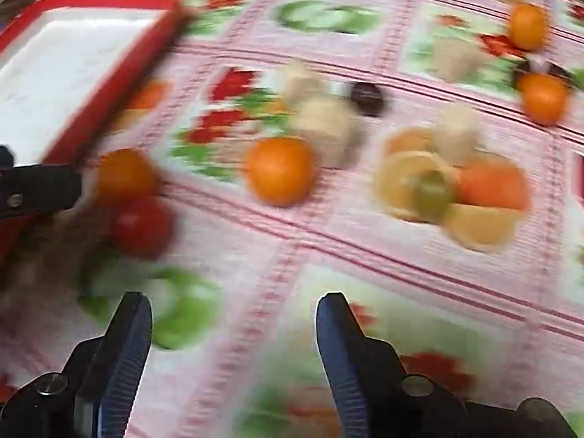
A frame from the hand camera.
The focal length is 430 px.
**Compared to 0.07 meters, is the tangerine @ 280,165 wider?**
No.

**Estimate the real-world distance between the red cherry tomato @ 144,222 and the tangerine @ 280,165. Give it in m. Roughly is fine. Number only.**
0.07

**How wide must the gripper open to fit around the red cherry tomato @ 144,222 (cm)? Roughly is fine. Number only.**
3

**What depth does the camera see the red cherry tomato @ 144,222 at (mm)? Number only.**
203

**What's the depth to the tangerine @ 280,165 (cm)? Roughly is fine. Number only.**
20

